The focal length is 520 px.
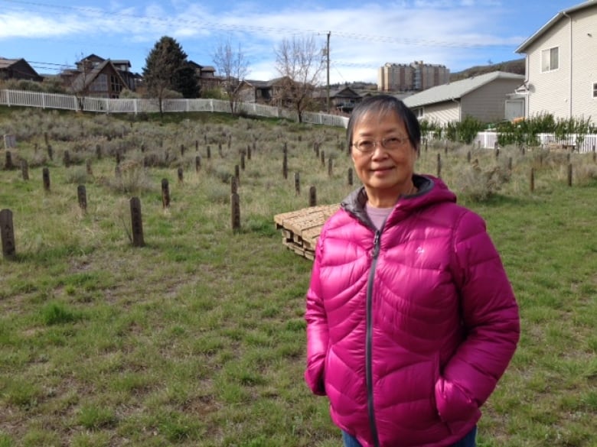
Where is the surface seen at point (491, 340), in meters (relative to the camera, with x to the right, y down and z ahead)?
(0.65, 0.40, 1.75)

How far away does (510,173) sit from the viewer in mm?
15922

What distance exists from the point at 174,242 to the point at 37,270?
7.18 ft

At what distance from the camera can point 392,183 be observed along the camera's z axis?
1.94m

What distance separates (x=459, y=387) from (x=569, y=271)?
6250mm

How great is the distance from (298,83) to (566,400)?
174 ft

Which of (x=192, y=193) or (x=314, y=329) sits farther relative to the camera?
(x=192, y=193)

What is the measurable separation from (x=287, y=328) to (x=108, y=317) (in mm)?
1970

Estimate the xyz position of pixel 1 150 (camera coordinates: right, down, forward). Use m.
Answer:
(-11.08, -2.74, 19.30)

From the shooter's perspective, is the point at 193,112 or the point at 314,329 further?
the point at 193,112

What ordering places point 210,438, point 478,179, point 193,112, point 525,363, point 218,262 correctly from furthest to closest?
point 193,112 → point 478,179 → point 218,262 → point 525,363 → point 210,438

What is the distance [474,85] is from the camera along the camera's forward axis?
43.0 metres

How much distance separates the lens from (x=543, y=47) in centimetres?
3400

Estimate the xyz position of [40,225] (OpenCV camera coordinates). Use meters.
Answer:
(-4.60, 0.03, 9.26)

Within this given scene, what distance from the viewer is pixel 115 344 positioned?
494 cm

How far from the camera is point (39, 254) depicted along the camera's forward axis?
7770 millimetres

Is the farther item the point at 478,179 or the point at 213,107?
the point at 213,107

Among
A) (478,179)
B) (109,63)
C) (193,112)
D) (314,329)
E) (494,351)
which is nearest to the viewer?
(494,351)

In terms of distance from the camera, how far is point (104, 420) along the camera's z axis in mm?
3703

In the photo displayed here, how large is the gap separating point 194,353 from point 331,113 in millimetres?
54266

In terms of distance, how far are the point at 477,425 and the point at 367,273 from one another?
2.32 m

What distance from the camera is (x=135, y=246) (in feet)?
27.4

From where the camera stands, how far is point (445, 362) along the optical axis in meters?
1.80
